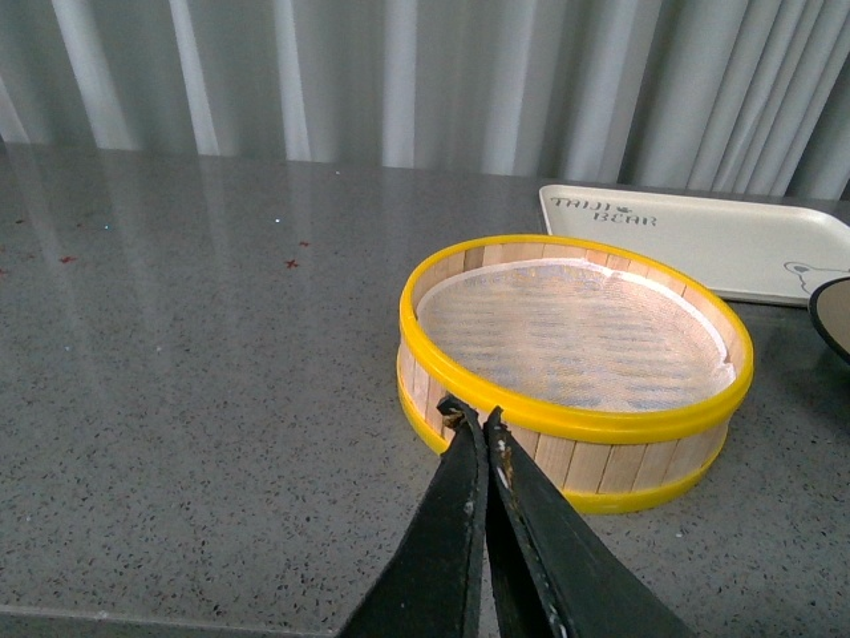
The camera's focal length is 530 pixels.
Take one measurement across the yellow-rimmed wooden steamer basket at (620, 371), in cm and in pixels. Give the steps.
Physical size: about 19.9 cm
Opposite edges: (402, 297), (727, 431)
Apparent size = sqrt((727 - 402)^2 + (431 - 297)^2) = 352 px
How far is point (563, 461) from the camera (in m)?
0.260
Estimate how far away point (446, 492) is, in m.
0.077
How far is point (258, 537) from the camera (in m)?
0.256
